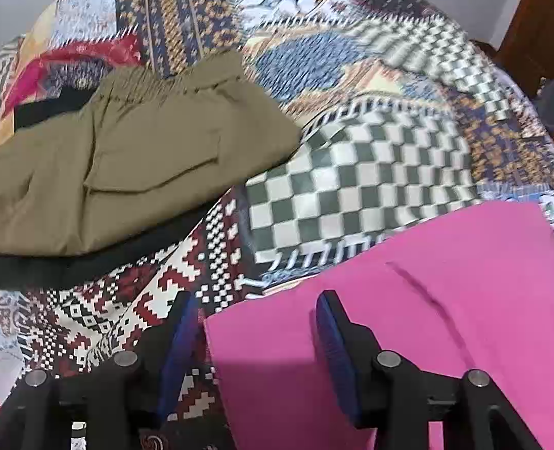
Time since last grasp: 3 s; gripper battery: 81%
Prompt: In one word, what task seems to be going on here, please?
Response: Folding

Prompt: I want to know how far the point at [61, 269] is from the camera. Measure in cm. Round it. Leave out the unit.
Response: 21

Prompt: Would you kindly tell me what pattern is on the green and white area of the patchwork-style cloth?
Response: A checkered pattern

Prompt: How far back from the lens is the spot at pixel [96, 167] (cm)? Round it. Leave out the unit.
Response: 24

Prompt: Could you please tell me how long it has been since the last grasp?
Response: 3 seconds

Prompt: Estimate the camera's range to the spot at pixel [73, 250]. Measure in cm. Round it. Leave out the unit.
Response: 21

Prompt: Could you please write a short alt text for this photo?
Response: A black two-part gripper reaches toward pink fabric lying on a colourful patterned cloth.

